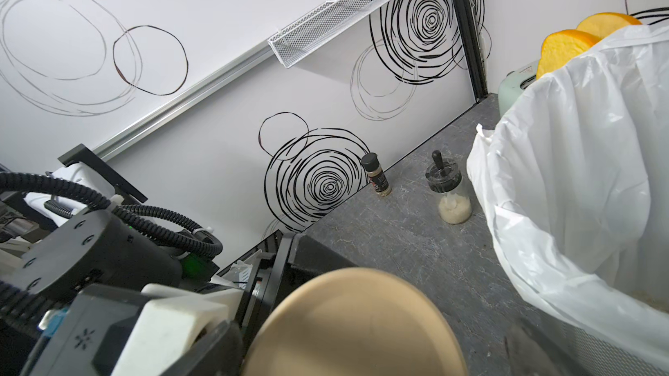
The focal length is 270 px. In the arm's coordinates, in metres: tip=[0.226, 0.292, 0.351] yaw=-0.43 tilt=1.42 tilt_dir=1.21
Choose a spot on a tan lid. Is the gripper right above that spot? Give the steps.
Tan lid: pixel (355, 352)
Going straight down, the gripper lands at: (377, 332)
Gap right in the picture ≈ -0.008 m
Gap up in the picture ≈ -0.004 m
Picture right, in the arm's axes = (cos(yaw), sin(yaw)) = (cos(-0.43), sin(-0.43)) = (0.909, -0.417)
Picture up, in the arm's axes = (-sin(yaw), cos(yaw)) = (0.417, 0.909)
Move = gap right · picture right + gap up · picture up = -0.008 · (0.909, -0.417) + (-0.004) · (0.417, 0.909) = (-0.009, 0.000) m
Goal = tip + move = (0.226, 0.292) + (-0.009, 0.000) = (0.217, 0.292) m
Length of the move = √((-0.009)² + 0.000²) = 0.009 m
Lined up (within 0.02 m)? 0.009 < 0.02, so yes
